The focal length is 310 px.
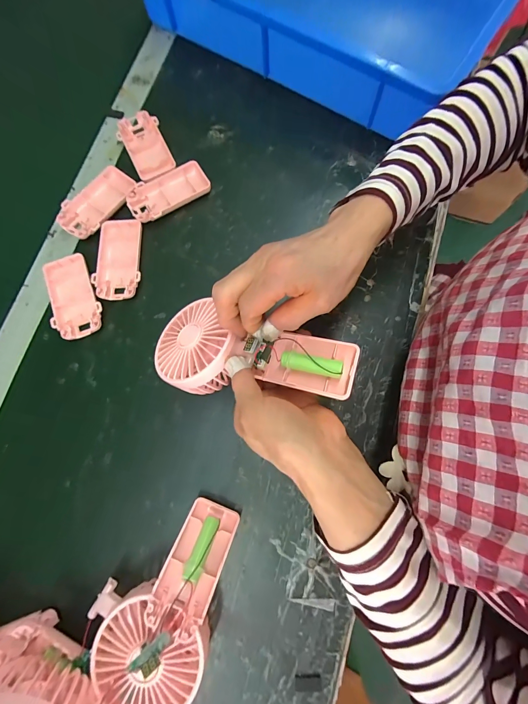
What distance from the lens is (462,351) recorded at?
0.190 m

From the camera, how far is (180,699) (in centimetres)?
23.3

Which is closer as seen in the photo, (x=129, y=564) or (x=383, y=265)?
(x=129, y=564)

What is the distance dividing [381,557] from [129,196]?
0.425 m

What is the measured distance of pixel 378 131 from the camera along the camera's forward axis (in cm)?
37.6

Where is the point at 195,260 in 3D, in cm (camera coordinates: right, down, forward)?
(-7.9, -10.6, 35.4)

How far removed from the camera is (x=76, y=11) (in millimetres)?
493

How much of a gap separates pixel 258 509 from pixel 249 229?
306mm

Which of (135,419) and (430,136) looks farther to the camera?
(135,419)

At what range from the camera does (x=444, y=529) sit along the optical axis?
0.572 feet

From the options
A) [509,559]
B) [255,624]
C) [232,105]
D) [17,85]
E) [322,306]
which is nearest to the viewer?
[509,559]

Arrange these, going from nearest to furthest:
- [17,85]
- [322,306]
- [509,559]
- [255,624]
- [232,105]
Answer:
1. [509,559]
2. [322,306]
3. [255,624]
4. [232,105]
5. [17,85]

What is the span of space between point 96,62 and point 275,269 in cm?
66.0

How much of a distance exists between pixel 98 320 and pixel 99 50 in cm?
55.2

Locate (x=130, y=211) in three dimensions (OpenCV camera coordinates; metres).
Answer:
(-0.157, -0.166, 0.359)

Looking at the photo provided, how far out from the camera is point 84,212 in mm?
363

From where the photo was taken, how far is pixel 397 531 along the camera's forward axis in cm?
21.2

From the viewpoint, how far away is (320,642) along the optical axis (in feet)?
0.894

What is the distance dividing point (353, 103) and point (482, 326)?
332mm

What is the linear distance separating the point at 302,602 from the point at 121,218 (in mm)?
444

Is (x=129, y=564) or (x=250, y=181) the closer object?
(x=129, y=564)

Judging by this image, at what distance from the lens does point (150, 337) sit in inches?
13.22

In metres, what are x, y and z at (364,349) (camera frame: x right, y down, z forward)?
(0.106, -0.003, 0.324)
